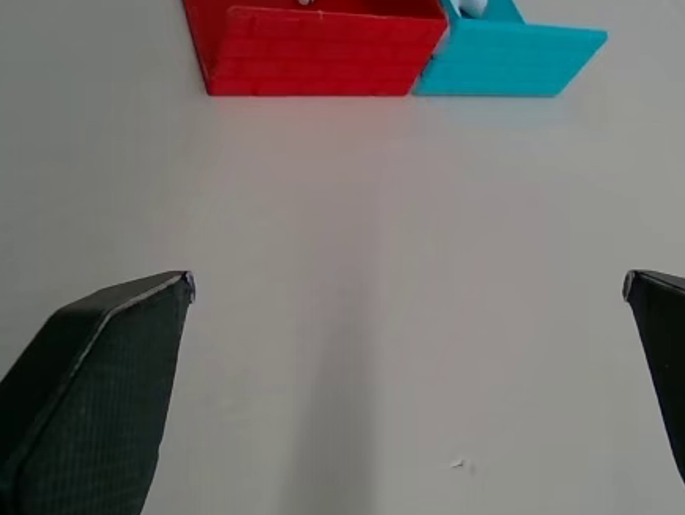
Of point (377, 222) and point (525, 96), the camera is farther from point (525, 96).
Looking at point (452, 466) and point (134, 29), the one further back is point (134, 29).
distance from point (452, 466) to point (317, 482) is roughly 4.2 cm
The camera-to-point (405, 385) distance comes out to 19.0 cm.
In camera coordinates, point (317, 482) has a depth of 16.6 cm.
